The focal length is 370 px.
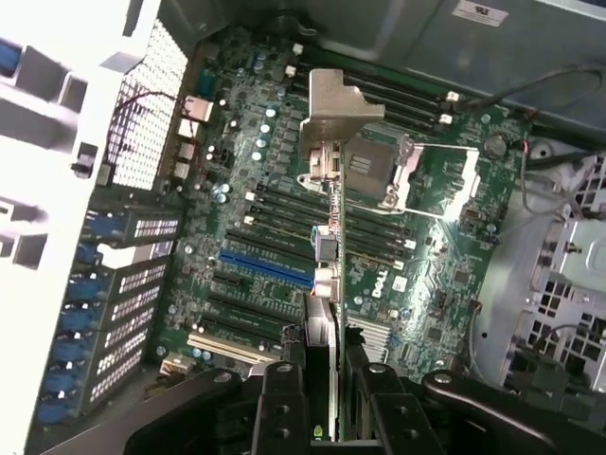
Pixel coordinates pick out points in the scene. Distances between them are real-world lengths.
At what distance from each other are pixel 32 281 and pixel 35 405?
20.6 centimetres

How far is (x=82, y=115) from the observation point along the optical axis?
7.73 inches

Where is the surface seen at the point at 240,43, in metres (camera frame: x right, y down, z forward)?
(-0.056, -0.174, 0.341)

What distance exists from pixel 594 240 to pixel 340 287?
0.757 ft

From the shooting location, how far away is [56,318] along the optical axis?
20.0 centimetres

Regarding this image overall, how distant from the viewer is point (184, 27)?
10.43 inches

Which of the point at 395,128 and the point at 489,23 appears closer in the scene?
the point at 489,23

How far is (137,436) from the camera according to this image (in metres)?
0.075

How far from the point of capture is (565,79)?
26.9 centimetres

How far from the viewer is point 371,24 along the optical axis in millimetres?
285

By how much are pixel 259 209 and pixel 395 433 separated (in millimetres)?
277

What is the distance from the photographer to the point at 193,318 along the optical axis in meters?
0.350

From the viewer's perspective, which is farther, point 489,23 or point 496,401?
point 489,23

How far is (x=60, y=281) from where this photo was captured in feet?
0.653

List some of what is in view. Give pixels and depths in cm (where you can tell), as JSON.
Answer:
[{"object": "gpu", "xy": [331, 203]}, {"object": "green motherboard", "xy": [445, 246], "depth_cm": 34.6}]

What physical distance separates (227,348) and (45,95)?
0.296 m

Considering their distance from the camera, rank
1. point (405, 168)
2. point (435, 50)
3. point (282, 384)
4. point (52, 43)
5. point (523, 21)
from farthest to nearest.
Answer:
point (52, 43) → point (405, 168) → point (435, 50) → point (523, 21) → point (282, 384)

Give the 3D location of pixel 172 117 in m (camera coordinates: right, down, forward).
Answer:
(-0.106, -0.095, 0.305)
